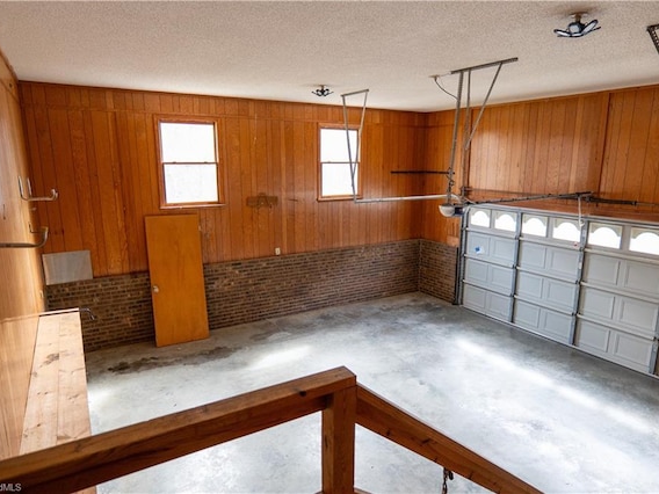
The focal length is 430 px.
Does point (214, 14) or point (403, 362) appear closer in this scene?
point (214, 14)

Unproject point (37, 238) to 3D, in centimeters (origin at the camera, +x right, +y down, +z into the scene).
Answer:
(-333, -10, 506)

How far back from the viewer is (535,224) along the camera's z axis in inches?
253

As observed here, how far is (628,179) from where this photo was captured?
534cm

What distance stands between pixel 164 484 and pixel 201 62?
12.0ft

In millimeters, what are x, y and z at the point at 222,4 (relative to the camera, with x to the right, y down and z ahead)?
(-600, -1363, 2445)

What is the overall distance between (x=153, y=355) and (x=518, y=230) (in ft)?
18.5

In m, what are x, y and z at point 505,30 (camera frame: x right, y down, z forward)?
(1.19, -1.46, 2.88)

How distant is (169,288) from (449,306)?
15.7ft

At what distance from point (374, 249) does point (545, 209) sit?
309cm

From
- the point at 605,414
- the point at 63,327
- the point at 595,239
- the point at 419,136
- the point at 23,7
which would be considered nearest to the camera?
the point at 23,7

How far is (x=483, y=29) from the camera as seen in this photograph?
2.85 metres

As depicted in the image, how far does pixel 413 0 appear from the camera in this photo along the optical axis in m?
2.33

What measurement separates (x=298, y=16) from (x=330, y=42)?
62 centimetres

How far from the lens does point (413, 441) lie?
51.4 inches

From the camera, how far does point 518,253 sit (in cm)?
671

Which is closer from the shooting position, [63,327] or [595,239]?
[63,327]

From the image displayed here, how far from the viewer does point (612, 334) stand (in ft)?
18.3

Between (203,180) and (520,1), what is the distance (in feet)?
16.5

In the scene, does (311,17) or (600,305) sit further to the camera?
(600,305)

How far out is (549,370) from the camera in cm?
543

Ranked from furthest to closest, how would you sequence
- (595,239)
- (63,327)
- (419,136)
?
1. (419,136)
2. (595,239)
3. (63,327)

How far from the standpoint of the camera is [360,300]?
819cm
